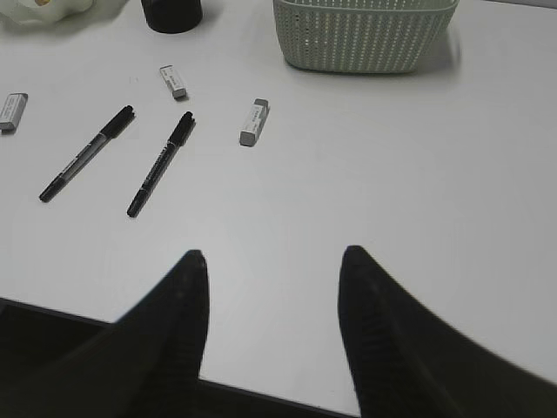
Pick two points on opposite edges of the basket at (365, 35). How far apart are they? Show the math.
Actual size ≈ 17.9 cm
Opposite edges: (278, 37), (437, 37)
Size in the image = 437 − 278 = 159 px
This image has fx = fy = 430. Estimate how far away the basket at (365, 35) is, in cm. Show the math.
Depth = focal length × actual size ÷ size in the image = 430 × 17.9 ÷ 159 = 48.4 cm
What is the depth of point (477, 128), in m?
0.471
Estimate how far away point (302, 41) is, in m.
0.490
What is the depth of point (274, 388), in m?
0.316
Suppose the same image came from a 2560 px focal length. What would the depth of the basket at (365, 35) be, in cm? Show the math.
Depth = focal length × actual size ÷ size in the image = 2560 × 17.9 ÷ 159 = 288.2 cm
